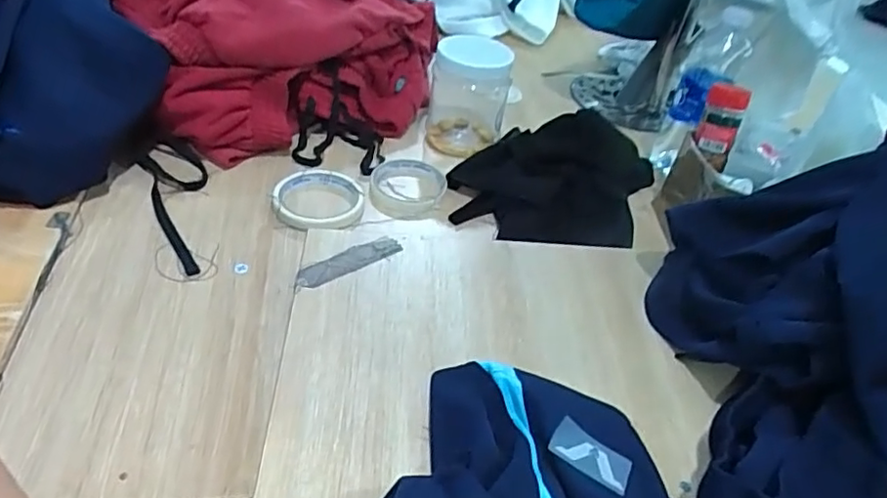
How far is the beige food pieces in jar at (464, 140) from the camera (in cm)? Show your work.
Opposite edges: (425, 137), (495, 137)
Real size ≈ 9.0 cm
Size in pixels = 495 − 425 = 70 px
Focal length ≈ 610 px
Distance = focal length × real size ÷ size in pixels = 610 × 9.0 ÷ 70 = 78.4 cm
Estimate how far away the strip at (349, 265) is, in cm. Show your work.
Opposite edges: (295, 285), (396, 240)
Real size ≈ 9.7 cm
Size in pixels = √((396 − 295)² + (285 − 240)²) = 111 px
Distance = focal length × real size ÷ size in pixels = 610 × 9.7 ÷ 111 = 53.3 cm
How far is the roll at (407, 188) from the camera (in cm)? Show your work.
Opposite edges: (369, 188), (446, 188)
Real size ≈ 8.8 cm
Size in pixels = 446 − 369 = 77 px
Distance = focal length × real size ÷ size in pixels = 610 × 8.8 ÷ 77 = 69.7 cm
